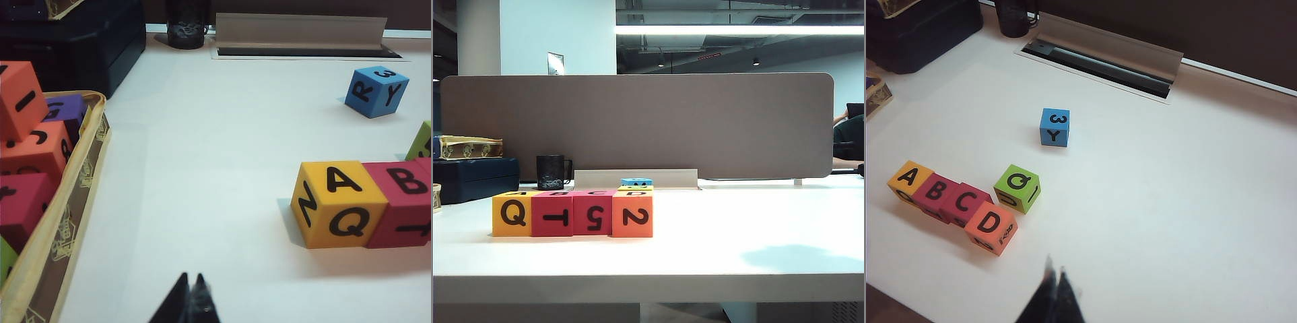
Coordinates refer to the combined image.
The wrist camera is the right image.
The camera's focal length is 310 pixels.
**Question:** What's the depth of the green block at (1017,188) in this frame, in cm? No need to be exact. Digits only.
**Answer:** 47

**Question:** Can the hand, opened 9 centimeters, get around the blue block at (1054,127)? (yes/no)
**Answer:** Yes.

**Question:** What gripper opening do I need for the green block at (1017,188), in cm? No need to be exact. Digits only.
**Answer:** 7

